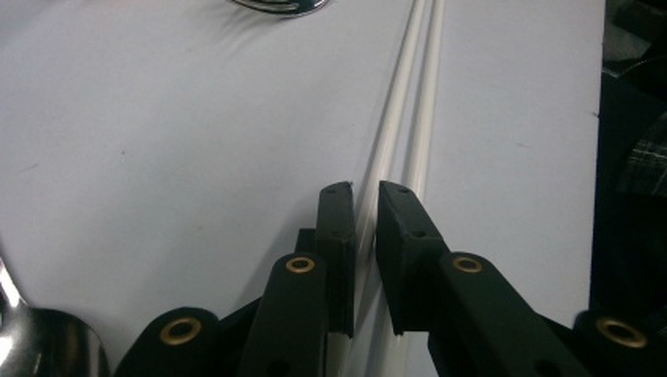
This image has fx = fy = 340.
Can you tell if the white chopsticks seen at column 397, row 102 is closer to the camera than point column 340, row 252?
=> no
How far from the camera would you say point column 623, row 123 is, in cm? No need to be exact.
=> roughly 26 cm
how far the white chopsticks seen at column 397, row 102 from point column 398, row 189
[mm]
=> roughly 56 mm
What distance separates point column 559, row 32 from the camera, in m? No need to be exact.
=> roughly 0.17 m
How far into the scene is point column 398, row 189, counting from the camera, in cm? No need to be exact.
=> roughly 10 cm
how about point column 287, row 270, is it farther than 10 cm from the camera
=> no
